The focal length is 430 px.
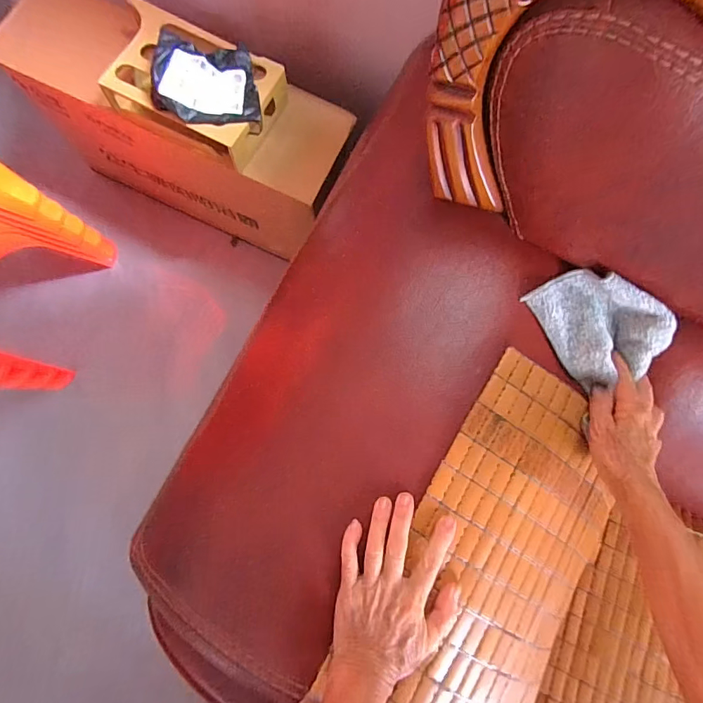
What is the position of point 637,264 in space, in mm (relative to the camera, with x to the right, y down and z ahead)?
(274, -83, 409)

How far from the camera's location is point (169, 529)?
1.507ft

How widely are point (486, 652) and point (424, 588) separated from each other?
0.340 ft

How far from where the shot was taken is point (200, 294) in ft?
3.734

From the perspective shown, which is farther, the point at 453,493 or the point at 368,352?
the point at 368,352

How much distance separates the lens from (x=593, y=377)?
1.435 feet

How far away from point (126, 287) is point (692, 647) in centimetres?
119.7

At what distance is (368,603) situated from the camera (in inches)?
14.67

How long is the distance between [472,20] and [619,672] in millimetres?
742

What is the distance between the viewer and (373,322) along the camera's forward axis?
46.0 cm

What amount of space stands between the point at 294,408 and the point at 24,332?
883 mm

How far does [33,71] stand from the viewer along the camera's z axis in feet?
2.395

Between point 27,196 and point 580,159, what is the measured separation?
0.893 m

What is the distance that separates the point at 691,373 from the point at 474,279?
0.834 ft

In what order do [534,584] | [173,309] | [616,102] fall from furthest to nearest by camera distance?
[173,309], [534,584], [616,102]

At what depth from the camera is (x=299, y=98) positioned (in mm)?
740

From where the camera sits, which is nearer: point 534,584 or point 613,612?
point 534,584

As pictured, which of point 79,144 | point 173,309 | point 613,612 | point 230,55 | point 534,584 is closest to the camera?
point 534,584

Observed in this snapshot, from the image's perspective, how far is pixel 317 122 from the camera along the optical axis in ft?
2.424

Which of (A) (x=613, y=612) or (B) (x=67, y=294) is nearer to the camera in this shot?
(A) (x=613, y=612)

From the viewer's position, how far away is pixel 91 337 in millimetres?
1093

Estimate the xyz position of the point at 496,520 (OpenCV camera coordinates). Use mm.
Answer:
(139, 162, 410)

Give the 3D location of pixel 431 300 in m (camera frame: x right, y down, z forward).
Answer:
(0.085, -0.054, 0.453)
